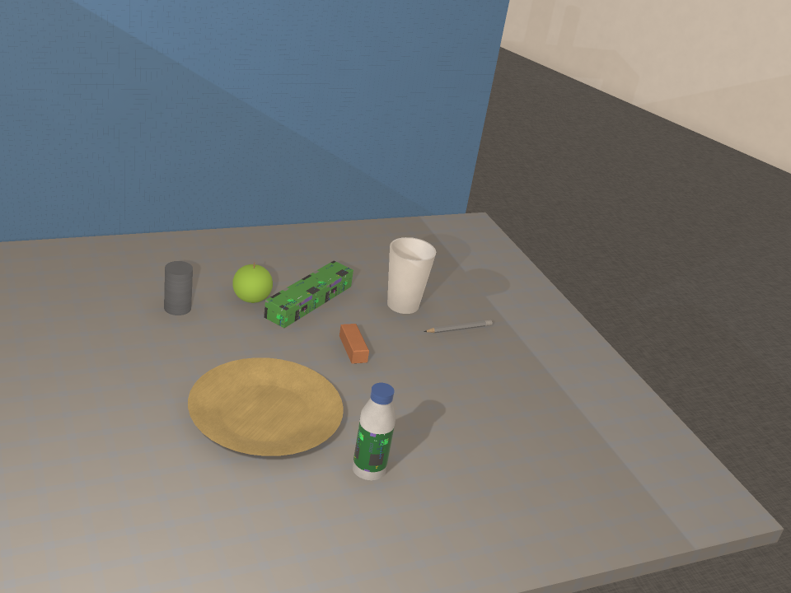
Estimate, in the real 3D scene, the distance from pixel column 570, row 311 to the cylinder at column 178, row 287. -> approx 0.70 metres
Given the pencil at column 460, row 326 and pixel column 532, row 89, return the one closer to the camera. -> Should be the pencil at column 460, row 326.
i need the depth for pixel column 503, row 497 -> Around 1.33 metres.
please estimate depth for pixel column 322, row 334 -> Its depth is about 1.59 metres.
